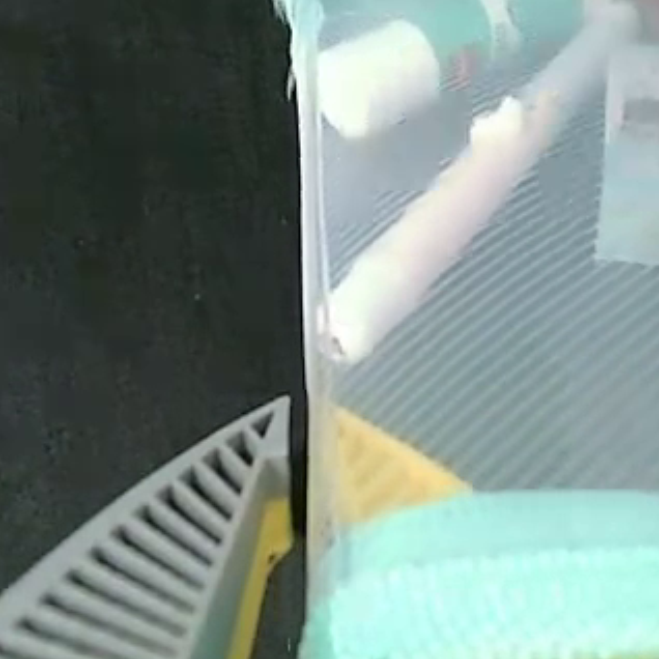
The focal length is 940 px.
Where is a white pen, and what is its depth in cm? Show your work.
Location: (456, 197)
Edges: (453, 160), (504, 202)
Apparent span = sqrt((504 - 453)**2 + (202 - 160)**2) = 66 px
True span ~ 1.6 cm
Depth = focal length * true span / apparent span = 940 * 1.6 / 66 = 22.8 cm
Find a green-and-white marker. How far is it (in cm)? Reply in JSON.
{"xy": [436, 42], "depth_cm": 24.1}
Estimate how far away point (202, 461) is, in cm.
11.7
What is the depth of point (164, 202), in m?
0.274
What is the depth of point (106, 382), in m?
0.281
